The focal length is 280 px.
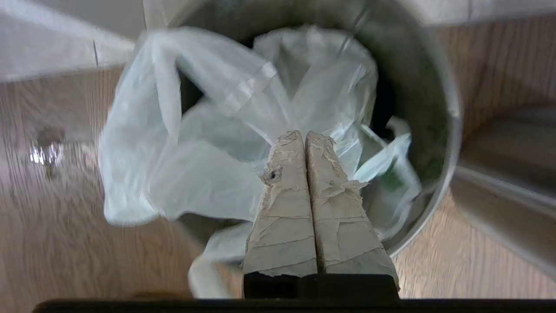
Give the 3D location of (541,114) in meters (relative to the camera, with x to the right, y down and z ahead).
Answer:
(0.331, -0.051, 0.349)

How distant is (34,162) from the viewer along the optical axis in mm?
538

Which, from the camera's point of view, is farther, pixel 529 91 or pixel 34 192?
pixel 34 192

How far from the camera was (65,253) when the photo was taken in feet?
1.84

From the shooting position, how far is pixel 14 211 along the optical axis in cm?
56.2

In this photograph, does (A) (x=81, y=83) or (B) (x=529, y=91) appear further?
(A) (x=81, y=83)

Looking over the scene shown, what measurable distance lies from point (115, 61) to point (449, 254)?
0.67 m

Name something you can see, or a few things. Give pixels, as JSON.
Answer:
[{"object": "trash bag", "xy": [208, 148]}]

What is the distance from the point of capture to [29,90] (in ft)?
1.70

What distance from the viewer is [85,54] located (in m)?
0.49

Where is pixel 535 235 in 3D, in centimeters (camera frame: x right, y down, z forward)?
(28.6, 8.9, 30.8)

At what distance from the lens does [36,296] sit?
59.5cm

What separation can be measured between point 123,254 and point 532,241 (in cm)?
64.2

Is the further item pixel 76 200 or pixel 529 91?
pixel 76 200

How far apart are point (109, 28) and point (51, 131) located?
0.27 m

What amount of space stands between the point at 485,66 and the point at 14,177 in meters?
0.86

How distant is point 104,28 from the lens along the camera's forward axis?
1.234ft

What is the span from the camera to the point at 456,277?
0.48 m
